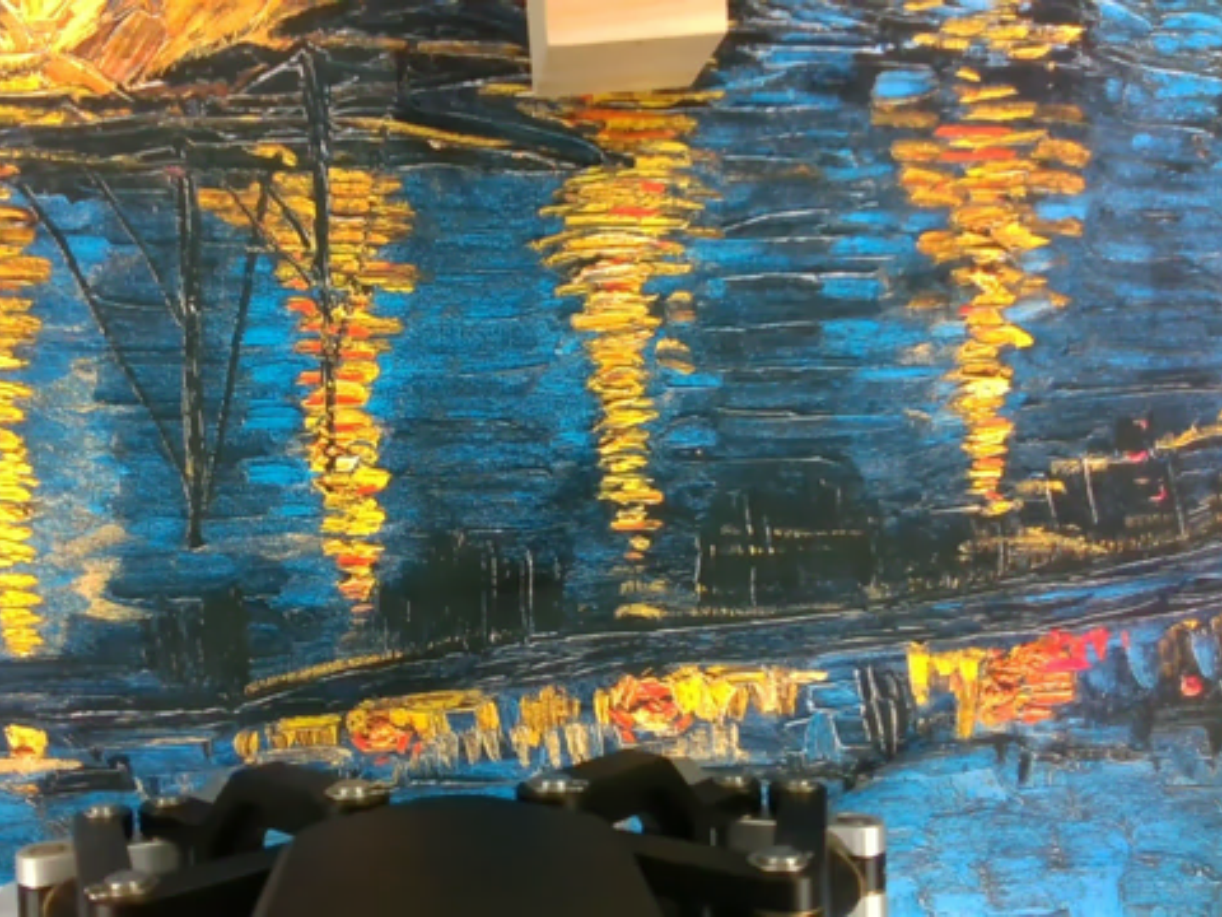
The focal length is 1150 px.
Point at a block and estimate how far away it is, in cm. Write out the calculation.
Location: (612, 47)
Edge pixels: (530, 48), (714, 48)
Span in pixels = 714 - 530 = 184 px
Real span ≈ 6.4 cm
Depth = focal length × real span / span in pixels = 1150 × 6.4 / 184 = 40.0 cm
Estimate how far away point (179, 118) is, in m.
0.442
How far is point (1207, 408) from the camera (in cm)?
45.0
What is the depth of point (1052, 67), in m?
0.445
